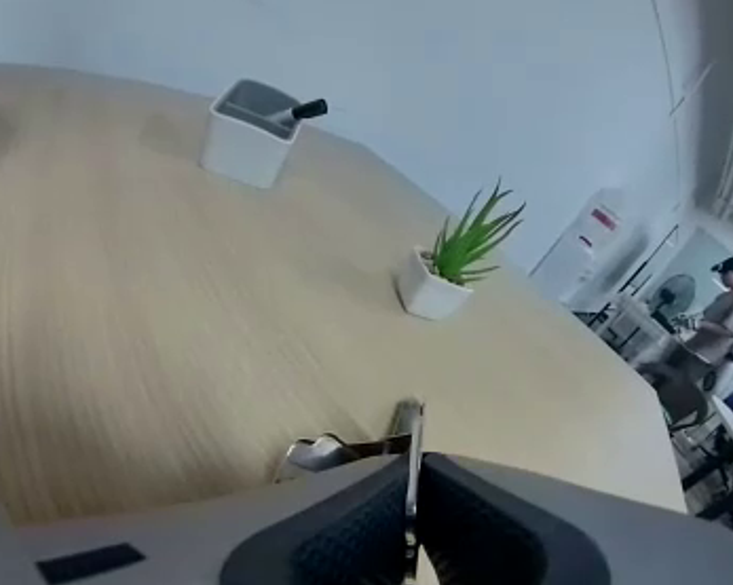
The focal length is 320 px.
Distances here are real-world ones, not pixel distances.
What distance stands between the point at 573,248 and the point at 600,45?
1416 mm

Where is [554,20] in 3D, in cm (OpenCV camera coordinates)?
(67.2, -106.3, 86.5)

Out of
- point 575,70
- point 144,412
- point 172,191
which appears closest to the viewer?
point 144,412

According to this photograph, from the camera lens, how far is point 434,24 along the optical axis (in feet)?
2.536

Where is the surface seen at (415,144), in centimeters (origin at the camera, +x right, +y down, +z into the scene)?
(16.0, -52.6, 106.3)

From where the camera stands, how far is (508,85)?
102.4 cm

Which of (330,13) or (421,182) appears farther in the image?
(421,182)

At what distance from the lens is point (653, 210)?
269.9cm

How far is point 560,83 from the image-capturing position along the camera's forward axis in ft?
3.599

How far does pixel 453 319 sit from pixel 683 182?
15.169 ft

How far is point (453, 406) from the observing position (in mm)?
217

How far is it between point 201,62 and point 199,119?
36.2 centimetres

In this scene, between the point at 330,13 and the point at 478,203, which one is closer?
the point at 330,13

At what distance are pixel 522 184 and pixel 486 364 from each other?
1522 millimetres

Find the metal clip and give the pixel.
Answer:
[400, 442]

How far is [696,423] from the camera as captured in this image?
131.4 centimetres

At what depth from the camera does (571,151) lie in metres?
1.460

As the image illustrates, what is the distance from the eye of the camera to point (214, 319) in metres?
0.184
